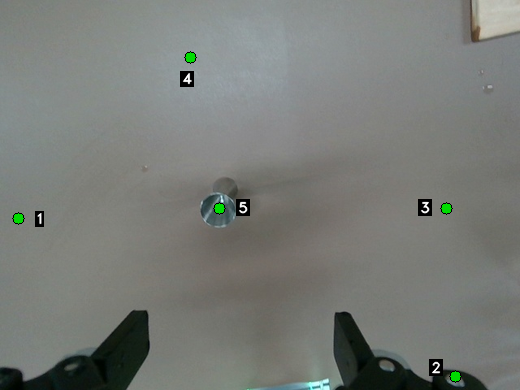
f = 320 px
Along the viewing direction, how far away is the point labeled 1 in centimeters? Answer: About 53.5 centimeters
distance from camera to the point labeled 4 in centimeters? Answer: About 47.3 centimeters
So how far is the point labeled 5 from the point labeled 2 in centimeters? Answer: About 35.9 centimeters
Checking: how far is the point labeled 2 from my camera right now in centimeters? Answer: About 9.3 centimeters
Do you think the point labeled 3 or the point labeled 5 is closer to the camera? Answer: The point labeled 5
